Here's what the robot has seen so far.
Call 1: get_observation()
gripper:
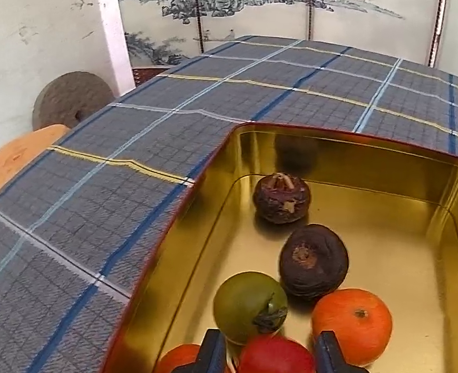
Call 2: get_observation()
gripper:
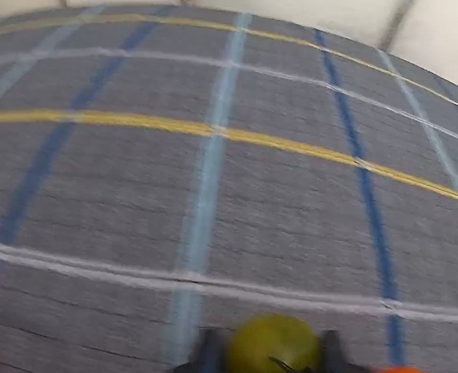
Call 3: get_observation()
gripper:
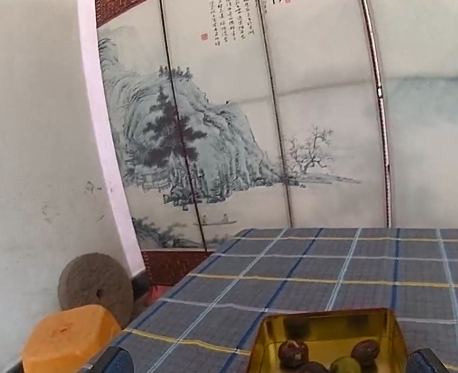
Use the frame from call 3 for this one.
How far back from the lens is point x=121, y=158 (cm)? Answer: 180.7 cm
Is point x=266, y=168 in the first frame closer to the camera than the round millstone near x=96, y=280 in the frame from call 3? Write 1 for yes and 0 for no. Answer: 1
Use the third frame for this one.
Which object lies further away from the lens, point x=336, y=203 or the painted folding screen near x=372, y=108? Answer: Point x=336, y=203
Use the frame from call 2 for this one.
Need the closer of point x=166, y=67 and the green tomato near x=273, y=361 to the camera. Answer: The green tomato near x=273, y=361
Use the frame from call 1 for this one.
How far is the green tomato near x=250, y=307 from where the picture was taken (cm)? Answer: 13.8 cm
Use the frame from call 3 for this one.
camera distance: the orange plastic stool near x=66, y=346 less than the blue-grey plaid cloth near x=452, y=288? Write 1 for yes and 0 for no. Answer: 0
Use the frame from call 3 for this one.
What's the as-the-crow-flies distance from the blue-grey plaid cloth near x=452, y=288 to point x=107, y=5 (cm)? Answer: 203.9 cm
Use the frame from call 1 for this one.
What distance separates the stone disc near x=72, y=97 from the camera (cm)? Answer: 141.7 cm
